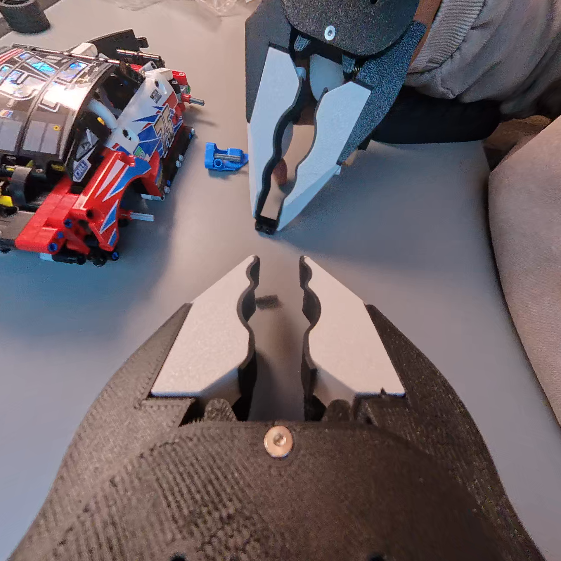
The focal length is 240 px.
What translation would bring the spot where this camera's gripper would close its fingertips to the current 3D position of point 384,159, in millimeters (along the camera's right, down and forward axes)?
(109, -112, 94)

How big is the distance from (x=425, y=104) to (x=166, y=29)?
1.174 feet

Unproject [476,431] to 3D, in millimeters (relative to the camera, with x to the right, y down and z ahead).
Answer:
(47, 36, 56)

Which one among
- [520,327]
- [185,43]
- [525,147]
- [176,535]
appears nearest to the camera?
[176,535]

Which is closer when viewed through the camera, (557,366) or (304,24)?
(304,24)

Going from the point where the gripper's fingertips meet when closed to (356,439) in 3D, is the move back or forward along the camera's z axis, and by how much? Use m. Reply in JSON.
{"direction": "back", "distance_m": 0.102}

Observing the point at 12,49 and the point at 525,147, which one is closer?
the point at 12,49

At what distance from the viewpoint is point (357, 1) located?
0.118 m

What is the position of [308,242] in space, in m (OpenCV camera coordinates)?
(0.023, -0.031, 0.193)

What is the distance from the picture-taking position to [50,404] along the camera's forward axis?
0.131 metres

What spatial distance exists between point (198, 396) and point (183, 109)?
0.291 meters

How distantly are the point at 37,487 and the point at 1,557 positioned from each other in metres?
0.025

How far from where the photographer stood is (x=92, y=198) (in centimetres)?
13.7

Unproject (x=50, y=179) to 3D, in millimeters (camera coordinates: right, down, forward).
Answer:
(-131, -57, 134)

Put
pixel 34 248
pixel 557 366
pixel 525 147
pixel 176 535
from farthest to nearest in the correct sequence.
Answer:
pixel 525 147 → pixel 557 366 → pixel 34 248 → pixel 176 535

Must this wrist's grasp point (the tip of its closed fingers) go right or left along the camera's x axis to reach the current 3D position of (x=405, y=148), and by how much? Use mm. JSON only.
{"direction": "right", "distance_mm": 136}

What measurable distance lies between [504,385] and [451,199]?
0.166 meters

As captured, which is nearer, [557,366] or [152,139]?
[557,366]

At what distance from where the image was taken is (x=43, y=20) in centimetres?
29.0

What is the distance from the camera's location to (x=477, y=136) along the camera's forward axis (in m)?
0.268

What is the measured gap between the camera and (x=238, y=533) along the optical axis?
0.039 meters

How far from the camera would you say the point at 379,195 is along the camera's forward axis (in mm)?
223

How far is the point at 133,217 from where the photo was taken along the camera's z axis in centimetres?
16.9

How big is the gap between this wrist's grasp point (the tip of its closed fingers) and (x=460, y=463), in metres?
0.122

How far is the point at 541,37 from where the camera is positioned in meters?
0.204

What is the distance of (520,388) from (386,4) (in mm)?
237

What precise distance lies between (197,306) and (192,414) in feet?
0.136
